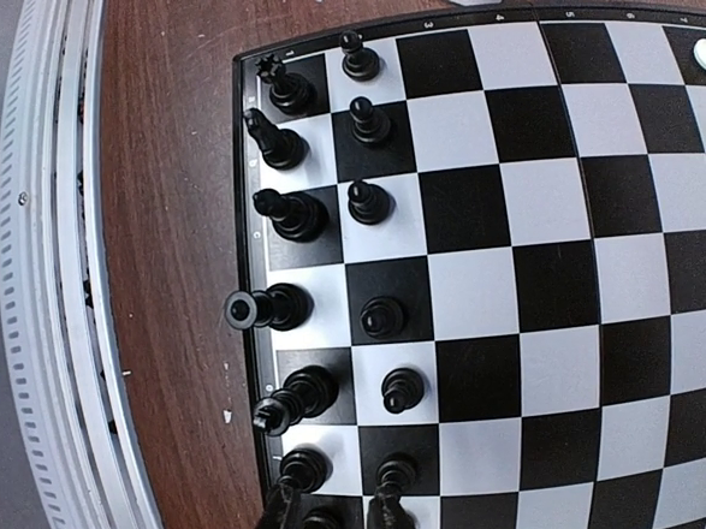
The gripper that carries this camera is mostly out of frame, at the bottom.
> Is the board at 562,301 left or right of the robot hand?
From what I can see, right.
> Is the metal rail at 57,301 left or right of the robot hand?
From what I can see, left.
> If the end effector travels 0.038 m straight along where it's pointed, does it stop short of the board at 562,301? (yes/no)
yes
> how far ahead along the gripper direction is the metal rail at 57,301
140 mm along the approach axis.
